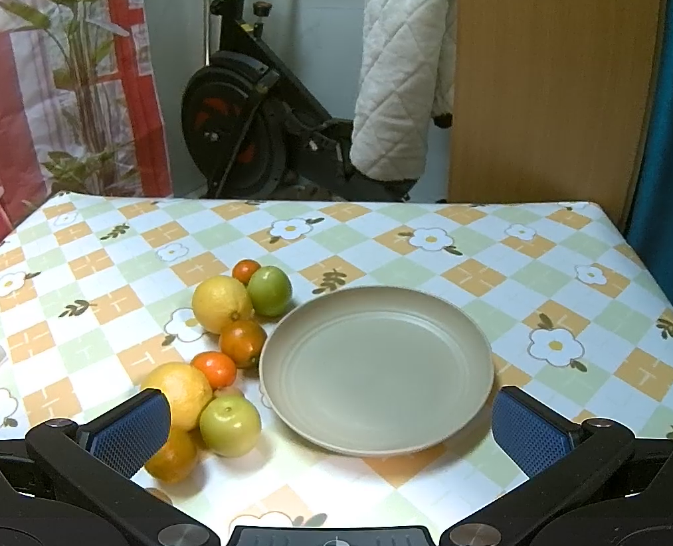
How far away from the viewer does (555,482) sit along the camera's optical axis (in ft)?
0.222

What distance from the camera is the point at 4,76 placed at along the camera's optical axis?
872 mm

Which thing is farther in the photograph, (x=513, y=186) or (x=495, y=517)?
(x=513, y=186)

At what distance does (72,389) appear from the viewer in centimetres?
41.8

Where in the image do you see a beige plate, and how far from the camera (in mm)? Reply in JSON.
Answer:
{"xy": [377, 369], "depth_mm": 428}

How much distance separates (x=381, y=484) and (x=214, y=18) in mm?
1732

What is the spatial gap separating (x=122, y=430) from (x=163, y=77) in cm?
175.4

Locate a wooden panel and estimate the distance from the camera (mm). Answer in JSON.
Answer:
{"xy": [553, 11], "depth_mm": 580}

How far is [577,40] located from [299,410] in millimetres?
604

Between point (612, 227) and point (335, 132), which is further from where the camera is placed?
point (335, 132)

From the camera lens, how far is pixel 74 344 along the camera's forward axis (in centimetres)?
46.8

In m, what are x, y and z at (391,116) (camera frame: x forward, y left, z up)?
(0.943, -0.108, 0.308)

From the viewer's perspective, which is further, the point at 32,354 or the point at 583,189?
the point at 583,189

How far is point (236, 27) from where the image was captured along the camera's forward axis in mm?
1289

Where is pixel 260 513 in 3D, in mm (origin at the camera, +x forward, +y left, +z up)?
(321, 54, -171)

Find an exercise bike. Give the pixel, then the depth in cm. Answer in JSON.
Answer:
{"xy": [248, 111], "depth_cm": 138.5}

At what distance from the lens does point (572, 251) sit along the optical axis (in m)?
0.573

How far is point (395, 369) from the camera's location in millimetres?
426

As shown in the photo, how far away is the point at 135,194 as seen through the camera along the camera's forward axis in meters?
1.300

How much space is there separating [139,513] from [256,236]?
0.580 meters
